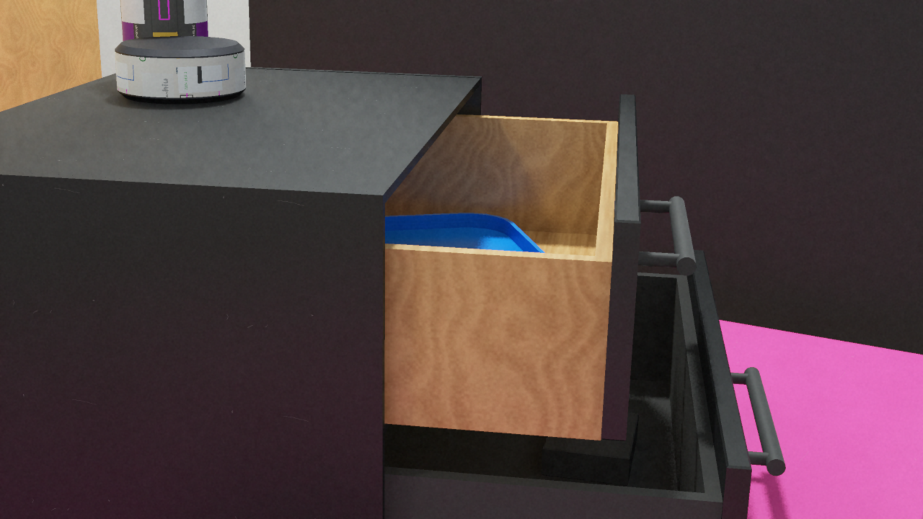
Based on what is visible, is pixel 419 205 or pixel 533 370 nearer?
pixel 533 370

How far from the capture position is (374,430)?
571 millimetres

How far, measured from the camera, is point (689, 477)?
673 millimetres

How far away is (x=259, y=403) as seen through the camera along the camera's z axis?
575mm

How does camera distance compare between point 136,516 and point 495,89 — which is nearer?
point 136,516

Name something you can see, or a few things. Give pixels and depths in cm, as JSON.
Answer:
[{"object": "can", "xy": [180, 69], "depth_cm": 74.6}]

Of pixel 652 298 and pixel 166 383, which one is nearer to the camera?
pixel 166 383

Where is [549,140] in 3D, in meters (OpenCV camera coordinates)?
(0.067, -0.090, 0.889)

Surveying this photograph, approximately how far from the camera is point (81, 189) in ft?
1.82

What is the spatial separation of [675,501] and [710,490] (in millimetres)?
21

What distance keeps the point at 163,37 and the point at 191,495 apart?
35.5 centimetres

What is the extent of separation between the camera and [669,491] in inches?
22.75

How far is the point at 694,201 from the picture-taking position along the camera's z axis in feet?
3.84

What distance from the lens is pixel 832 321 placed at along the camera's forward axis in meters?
1.14

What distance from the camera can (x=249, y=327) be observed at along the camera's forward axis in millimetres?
564

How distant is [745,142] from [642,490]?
0.63 m

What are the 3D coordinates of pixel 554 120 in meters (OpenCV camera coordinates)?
(0.071, -0.105, 0.884)

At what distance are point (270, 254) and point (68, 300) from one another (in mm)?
108
